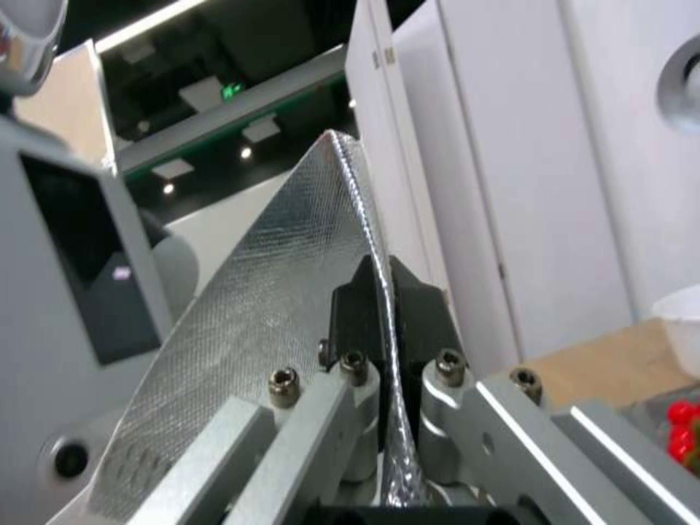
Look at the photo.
| the surface at (187, 399) to the surface at (577, 231) dist | 1430 millimetres |
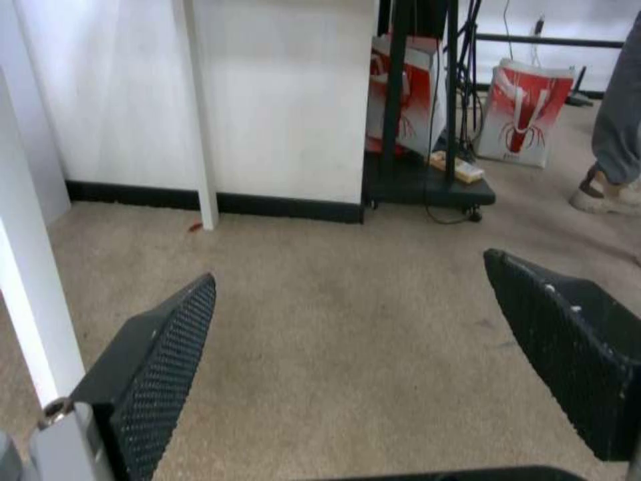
| the surface at (121, 341) to the surface at (203, 66) dist | 876 millimetres |
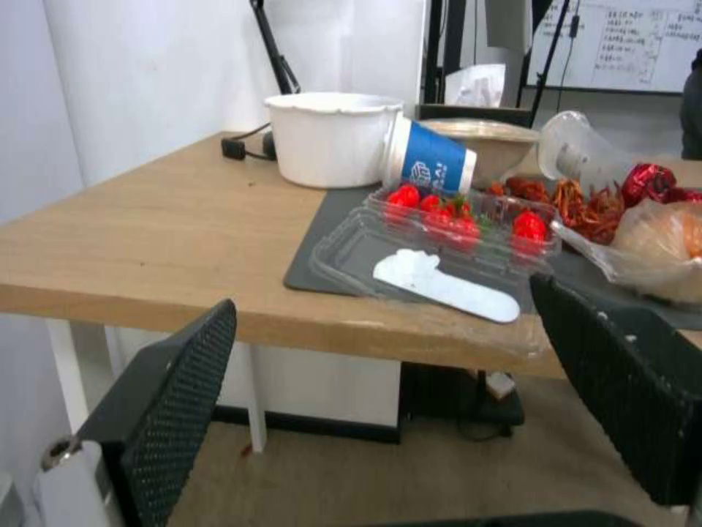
| the surface at (23, 440) to the surface at (492, 378) dist | 1329 millimetres |
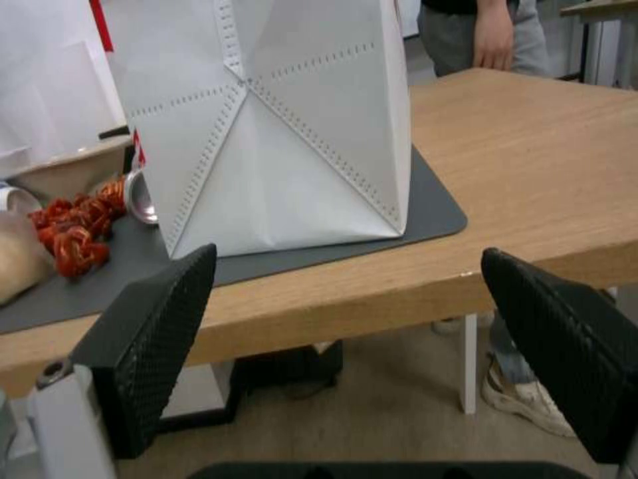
| the surface at (338, 435) to the surface at (104, 416) dist | 1060 millimetres |
